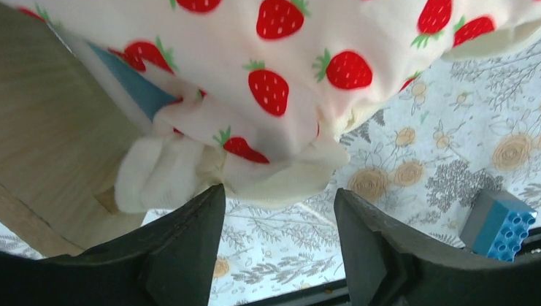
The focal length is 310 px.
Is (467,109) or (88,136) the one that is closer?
(88,136)

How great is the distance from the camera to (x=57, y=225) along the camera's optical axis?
11.5cm

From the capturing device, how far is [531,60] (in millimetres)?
257

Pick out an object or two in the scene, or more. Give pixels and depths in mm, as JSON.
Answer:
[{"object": "blue brick", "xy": [501, 225], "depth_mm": 283}]

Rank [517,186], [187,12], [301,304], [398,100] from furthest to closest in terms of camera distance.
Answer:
1. [301,304]
2. [517,186]
3. [398,100]
4. [187,12]

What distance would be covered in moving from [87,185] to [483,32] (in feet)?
0.569

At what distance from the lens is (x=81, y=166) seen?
5.47 inches

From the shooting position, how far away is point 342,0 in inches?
3.78

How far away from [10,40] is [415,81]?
0.260 m

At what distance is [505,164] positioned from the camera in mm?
300

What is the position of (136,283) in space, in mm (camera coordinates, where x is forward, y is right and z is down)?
(65, -28, 27)

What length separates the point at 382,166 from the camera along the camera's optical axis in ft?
0.948

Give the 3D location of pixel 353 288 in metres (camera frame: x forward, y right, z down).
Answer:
(0.115, 0.031, 0.051)

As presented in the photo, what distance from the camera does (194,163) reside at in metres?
0.132

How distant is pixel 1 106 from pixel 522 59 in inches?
13.68

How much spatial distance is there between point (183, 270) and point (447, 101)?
0.863 ft

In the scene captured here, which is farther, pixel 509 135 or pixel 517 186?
pixel 517 186

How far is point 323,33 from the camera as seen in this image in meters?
0.102
